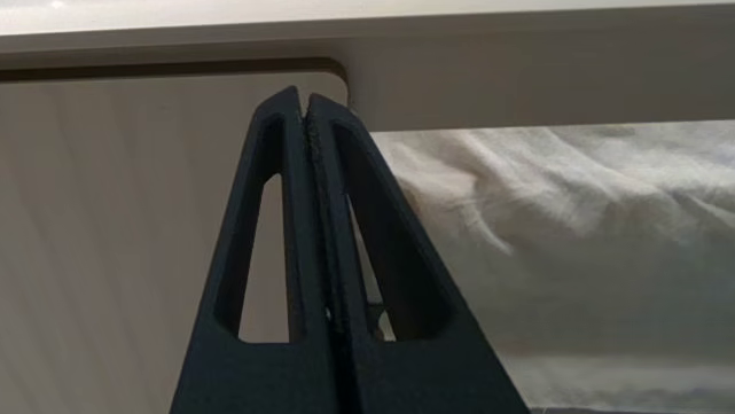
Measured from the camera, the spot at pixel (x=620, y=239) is 84.2 centimetres away.
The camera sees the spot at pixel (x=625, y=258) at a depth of 85.2 centimetres.
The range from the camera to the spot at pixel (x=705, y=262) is 85.3 centimetres.
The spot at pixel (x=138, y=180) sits 54.6 centimetres from the camera.
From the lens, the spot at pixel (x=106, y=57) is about 47.7 centimetres away.
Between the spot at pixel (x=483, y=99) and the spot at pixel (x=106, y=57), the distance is 26.0 centimetres.
